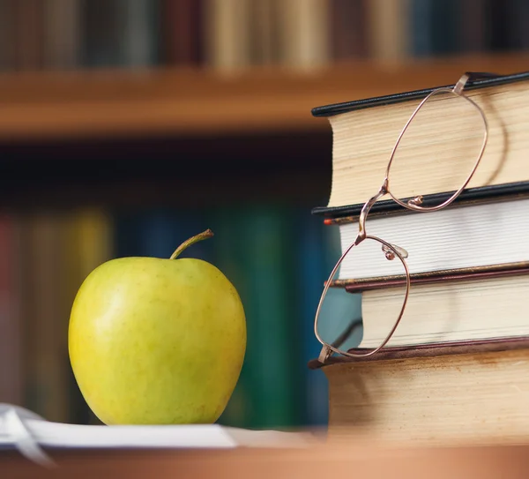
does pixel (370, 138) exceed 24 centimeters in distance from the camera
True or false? true
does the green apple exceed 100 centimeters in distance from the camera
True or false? false
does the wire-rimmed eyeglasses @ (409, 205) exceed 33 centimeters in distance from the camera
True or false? true
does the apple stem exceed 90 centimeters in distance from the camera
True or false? false
